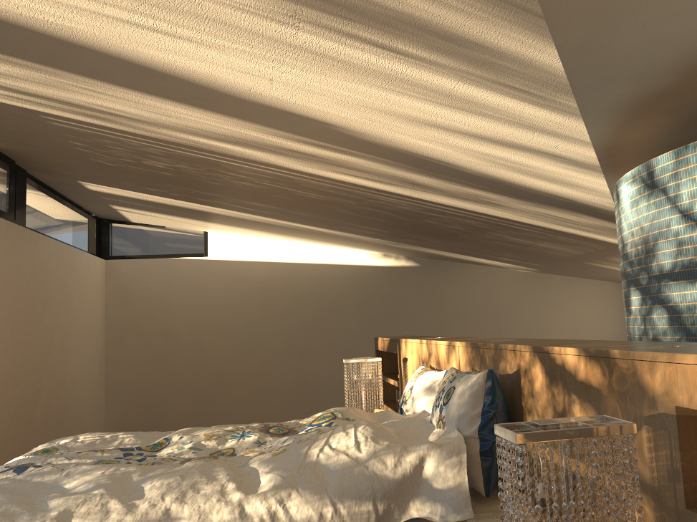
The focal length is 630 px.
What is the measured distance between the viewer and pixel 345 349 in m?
7.54

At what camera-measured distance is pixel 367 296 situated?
7.64 metres

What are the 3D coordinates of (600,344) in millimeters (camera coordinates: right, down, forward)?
(773, 256, 1896)

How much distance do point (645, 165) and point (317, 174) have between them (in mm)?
2243

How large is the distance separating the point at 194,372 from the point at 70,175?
2.86 m

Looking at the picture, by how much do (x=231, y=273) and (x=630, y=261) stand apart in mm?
5322

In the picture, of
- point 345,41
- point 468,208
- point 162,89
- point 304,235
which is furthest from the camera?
point 304,235

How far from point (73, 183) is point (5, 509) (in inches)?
166

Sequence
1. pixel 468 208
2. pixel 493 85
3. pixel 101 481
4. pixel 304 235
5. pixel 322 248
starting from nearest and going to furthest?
1. pixel 101 481
2. pixel 493 85
3. pixel 468 208
4. pixel 304 235
5. pixel 322 248

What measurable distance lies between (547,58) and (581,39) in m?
0.16

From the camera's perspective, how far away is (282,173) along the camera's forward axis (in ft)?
14.6

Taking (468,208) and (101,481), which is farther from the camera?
(468,208)

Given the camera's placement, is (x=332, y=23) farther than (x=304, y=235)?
No

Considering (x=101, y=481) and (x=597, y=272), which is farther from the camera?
(x=597, y=272)

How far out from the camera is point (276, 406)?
740 centimetres

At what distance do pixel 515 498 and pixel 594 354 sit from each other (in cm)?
62

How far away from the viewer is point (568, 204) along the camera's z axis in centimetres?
434

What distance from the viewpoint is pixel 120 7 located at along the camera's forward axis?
234 cm

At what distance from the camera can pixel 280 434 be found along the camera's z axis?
293cm

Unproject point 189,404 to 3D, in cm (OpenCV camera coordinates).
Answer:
(-178, 162, 731)

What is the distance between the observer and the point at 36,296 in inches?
211

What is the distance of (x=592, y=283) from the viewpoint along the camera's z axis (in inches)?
313

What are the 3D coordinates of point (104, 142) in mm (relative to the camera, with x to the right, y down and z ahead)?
(-1576, -767, 4225)
